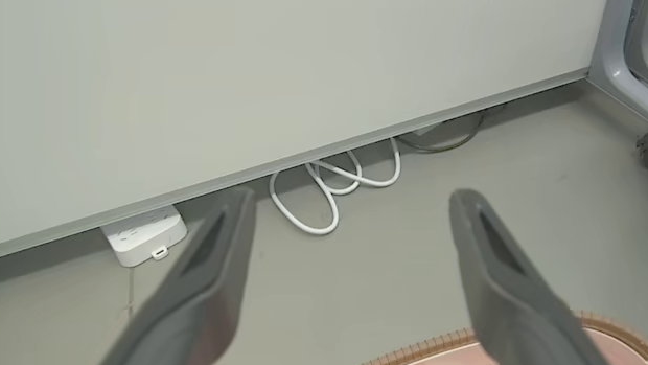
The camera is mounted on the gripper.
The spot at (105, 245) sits 28.5in from the camera.
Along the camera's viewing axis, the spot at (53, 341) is 24.6in out.
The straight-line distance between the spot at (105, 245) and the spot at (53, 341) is 5.6in.
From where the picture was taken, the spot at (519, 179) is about 28.0in away.
